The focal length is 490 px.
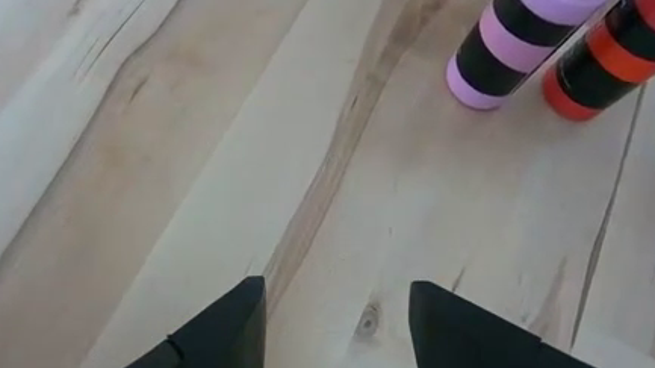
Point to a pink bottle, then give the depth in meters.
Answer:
(533, 15), 0.188 meters

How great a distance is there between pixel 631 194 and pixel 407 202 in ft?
0.369

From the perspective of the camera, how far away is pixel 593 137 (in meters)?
0.252

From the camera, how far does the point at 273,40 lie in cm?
23.9

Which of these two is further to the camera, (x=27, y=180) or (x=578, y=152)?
(x=578, y=152)

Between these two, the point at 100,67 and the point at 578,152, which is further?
the point at 578,152

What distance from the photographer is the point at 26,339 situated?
0.172 metres

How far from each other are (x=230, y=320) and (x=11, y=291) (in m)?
0.143

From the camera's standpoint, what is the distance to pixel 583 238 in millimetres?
230

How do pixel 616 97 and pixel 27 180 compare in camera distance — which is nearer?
pixel 27 180

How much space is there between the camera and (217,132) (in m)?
0.216

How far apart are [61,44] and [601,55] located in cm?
23.8

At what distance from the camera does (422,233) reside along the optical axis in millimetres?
216

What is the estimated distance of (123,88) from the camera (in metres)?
0.216

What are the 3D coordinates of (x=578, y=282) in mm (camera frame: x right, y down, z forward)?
(111, 44, 222)

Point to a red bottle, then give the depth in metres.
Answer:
[637,40], 0.204 metres

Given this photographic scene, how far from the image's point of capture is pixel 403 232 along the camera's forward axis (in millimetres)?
215

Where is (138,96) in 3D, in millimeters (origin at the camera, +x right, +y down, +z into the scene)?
(-84, -39, 215)

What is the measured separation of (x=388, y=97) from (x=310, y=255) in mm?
86
